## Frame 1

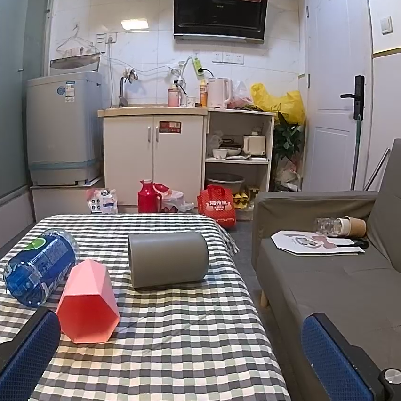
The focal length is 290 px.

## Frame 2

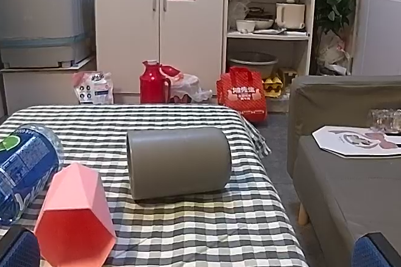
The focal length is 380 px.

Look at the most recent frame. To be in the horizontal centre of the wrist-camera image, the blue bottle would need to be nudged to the right.
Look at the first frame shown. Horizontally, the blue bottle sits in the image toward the left.
